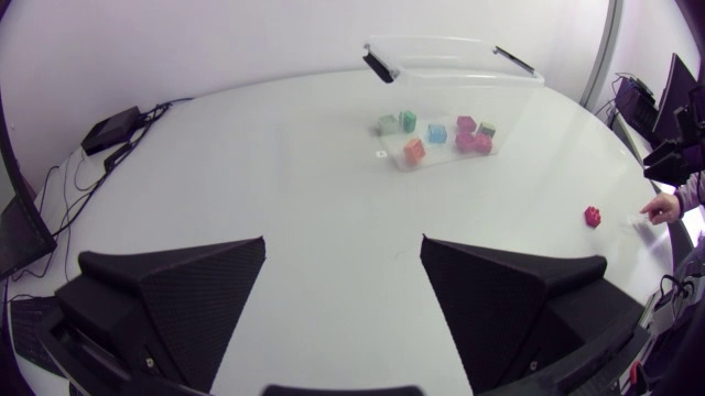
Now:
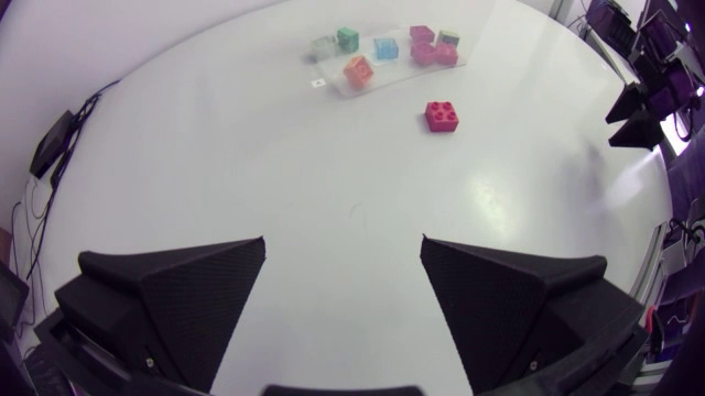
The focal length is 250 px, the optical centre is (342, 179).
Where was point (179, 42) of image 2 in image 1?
[256, 83]
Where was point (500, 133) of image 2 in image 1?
[516, 212]
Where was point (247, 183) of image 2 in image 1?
[316, 220]
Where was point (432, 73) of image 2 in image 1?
[470, 159]
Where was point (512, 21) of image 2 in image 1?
[545, 111]
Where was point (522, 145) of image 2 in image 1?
[533, 223]
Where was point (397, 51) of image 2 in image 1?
[445, 137]
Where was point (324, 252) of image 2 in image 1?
[370, 282]
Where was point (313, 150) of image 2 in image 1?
[372, 206]
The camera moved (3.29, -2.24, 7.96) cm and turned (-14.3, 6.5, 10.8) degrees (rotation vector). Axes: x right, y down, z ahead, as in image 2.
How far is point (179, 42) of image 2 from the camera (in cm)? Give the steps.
Match in image 1: (256, 83)
Lens distortion: too large to triangulate
Depth by eye ≈ 46.8 cm
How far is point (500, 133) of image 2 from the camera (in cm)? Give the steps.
Match in image 1: (516, 212)
Lens distortion: too large to triangulate
Depth by eye ≈ 27.4 cm
